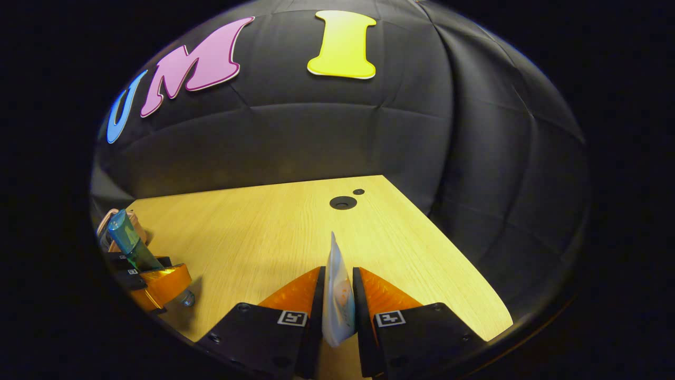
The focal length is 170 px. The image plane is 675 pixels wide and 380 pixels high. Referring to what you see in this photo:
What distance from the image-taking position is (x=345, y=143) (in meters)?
0.41

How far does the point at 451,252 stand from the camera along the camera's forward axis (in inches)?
7.61

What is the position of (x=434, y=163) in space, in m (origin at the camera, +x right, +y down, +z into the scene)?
(0.315, -0.118, 0.485)

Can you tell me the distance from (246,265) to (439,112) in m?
0.62

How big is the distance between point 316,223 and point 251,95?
0.35 m

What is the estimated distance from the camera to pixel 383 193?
1.269ft

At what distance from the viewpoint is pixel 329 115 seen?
1.175 ft

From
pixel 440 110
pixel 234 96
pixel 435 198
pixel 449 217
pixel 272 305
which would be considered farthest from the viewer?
pixel 435 198

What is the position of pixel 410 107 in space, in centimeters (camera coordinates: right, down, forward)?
(19.4, -27.0, 37.2)

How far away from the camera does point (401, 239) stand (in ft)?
0.78

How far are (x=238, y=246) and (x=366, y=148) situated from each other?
1.287 feet

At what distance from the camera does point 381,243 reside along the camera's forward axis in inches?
9.14

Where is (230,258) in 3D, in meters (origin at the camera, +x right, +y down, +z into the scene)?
(-0.163, 0.109, 0.198)

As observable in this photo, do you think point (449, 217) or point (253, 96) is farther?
point (449, 217)

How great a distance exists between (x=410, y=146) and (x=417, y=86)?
0.699 ft

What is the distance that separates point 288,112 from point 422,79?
388 millimetres

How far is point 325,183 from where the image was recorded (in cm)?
44.9

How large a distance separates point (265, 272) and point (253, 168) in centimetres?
32.7

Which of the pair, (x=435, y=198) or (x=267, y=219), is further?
(x=435, y=198)

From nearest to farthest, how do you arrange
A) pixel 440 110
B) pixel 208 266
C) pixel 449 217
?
pixel 208 266 < pixel 440 110 < pixel 449 217

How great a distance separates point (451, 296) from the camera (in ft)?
0.41

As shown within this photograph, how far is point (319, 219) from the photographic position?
29.8 cm
